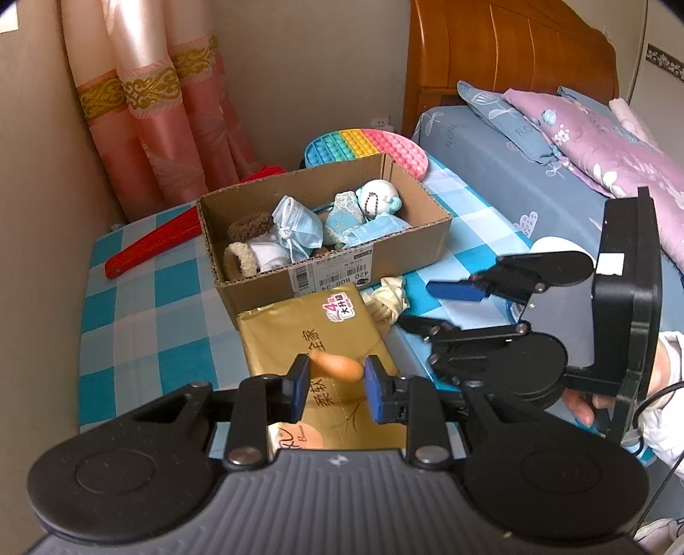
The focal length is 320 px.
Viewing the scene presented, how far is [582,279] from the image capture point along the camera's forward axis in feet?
0.541

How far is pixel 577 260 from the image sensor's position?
0.180 m

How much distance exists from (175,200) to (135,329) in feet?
0.906

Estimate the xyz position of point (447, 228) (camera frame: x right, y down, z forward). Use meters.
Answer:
(0.107, -0.058, 0.300)

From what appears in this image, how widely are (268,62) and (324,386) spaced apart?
1.046 metres

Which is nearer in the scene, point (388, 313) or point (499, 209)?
point (388, 313)

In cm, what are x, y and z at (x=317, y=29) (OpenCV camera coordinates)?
(-7.1, -85.6, 79.8)

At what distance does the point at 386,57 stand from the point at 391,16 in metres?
0.176

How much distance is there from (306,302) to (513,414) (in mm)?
175

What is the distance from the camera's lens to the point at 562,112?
70.1cm

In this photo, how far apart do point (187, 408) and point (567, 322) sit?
0.189 meters

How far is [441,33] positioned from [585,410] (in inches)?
45.26

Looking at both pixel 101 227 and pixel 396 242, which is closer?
pixel 396 242

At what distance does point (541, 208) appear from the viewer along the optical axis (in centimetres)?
66.1

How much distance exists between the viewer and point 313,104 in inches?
39.86

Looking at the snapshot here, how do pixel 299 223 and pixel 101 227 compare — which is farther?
pixel 101 227

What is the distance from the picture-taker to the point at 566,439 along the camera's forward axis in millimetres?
54

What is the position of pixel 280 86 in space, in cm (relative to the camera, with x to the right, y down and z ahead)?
(-19.7, -68.4, 91.5)

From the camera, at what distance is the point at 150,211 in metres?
0.521

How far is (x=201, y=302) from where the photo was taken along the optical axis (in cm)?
31.0

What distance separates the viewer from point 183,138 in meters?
0.410

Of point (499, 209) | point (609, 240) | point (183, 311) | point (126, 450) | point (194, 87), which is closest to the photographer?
point (126, 450)

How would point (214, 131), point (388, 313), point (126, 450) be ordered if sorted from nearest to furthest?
1. point (126, 450)
2. point (388, 313)
3. point (214, 131)
